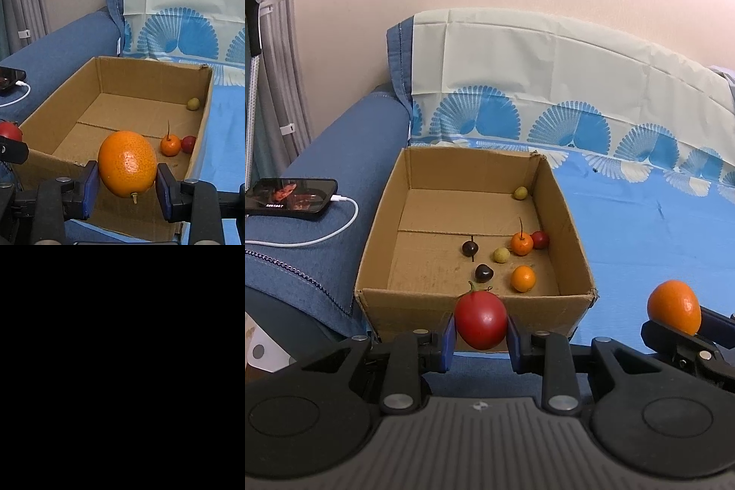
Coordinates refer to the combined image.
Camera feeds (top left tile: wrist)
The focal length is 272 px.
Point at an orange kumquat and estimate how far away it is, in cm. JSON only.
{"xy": [127, 168], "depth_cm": 12.9}
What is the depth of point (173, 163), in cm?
46.9
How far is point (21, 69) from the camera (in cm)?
55.5
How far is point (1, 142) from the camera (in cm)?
15.1
